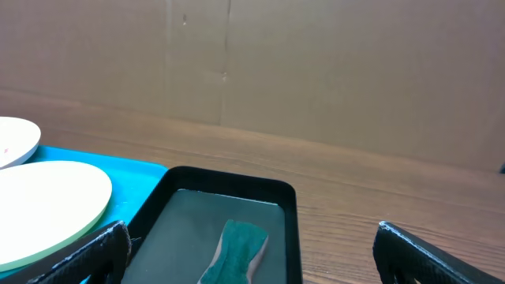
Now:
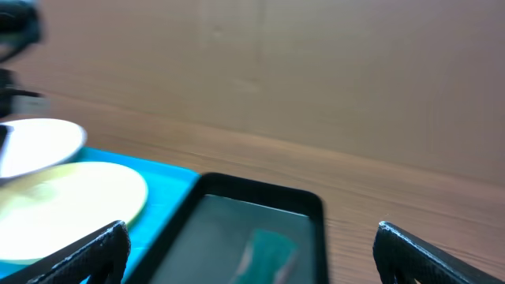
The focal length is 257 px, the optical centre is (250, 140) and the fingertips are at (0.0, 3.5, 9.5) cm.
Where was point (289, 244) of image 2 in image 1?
[261, 234]
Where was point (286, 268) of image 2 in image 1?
[258, 256]
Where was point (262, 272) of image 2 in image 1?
[235, 261]
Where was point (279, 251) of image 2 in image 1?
[252, 240]
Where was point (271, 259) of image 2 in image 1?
[243, 248]
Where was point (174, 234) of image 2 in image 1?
[144, 231]
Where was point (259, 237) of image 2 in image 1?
[232, 228]
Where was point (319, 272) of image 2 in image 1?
[293, 259]
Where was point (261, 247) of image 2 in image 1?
[234, 238]
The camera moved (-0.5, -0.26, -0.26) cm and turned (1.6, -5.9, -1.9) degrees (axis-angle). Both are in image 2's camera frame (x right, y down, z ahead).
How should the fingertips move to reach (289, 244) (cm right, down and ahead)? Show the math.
Same point in image 1: (261, 234)
Lens distortion: small
With the camera's turn undone = (261, 234) rotated by (-1.6, 5.9, 1.9) degrees = (285, 244)
Parallax in x = 285 - 289 = -4 px, too small to triangulate
Depth ≈ 29.8 cm
Right of the camera = (x - centre x) × depth / focal length = (289 - 250) × 29.8 / 257 = 4.5 cm
Down from the camera = (y - centre y) × depth / focal length = (244 - 140) × 29.8 / 257 = 12.1 cm
Offset = (right, down, depth) - fingertips = (4.5, 12.1, 29.8) - (0.0, 3.5, 9.5) = (4.5, 8.6, 20.3) cm
Between the fingers? no
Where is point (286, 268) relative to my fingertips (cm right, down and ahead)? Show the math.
Same point in image 1: (258, 256)
Lens distortion: small
With the camera's turn undone = (258, 256) rotated by (-1.6, 5.9, 1.9) degrees = (281, 266)
Parallax in x = 281 - 286 = -5 px, too small to triangulate
Depth ≈ 27.6 cm
Right of the camera = (x - centre x) × depth / focal length = (286 - 250) × 27.6 / 257 = 3.9 cm
Down from the camera = (y - centre y) × depth / focal length = (268 - 140) × 27.6 / 257 = 13.7 cm
Offset = (right, down, depth) - fingertips = (3.9, 13.7, 27.6) - (0.0, 3.5, 9.5) = (3.9, 10.2, 18.1) cm
Between the fingers? no
